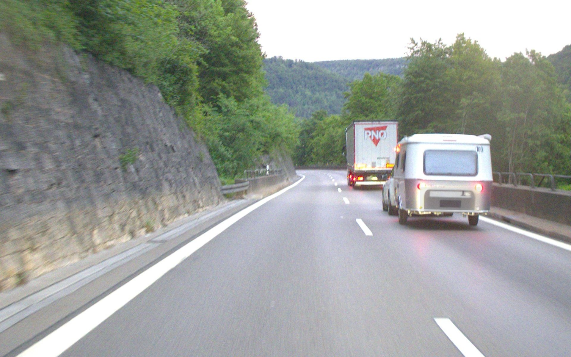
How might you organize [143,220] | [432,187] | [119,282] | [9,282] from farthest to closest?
[432,187], [143,220], [119,282], [9,282]

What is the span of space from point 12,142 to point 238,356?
6.77 meters

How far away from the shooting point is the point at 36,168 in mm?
14275

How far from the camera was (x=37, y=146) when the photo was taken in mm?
14774

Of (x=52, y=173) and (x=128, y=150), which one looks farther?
(x=128, y=150)

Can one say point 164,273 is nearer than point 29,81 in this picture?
Yes

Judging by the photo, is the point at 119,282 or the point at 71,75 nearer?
the point at 119,282

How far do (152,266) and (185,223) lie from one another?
1043 centimetres

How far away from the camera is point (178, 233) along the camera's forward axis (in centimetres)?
2155

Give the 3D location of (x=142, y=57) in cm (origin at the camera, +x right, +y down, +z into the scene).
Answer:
(-379, -312, 2728)

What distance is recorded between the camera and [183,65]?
3472 centimetres

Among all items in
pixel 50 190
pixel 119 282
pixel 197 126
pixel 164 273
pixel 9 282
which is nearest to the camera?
pixel 9 282

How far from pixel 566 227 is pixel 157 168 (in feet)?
31.6

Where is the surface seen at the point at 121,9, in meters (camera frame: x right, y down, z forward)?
(-3.55, -3.59, 22.28)

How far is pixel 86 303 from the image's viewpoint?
1076 centimetres

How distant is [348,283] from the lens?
507 inches

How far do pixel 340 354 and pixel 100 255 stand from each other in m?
8.72

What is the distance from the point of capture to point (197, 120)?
3613cm

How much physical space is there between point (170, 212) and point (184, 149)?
22.0 feet

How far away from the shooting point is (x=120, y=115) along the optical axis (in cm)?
2237

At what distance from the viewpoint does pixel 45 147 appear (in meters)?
15.2

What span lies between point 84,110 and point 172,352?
1156 centimetres

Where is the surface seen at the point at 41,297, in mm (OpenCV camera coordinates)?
(-2699, 1354, 11350)
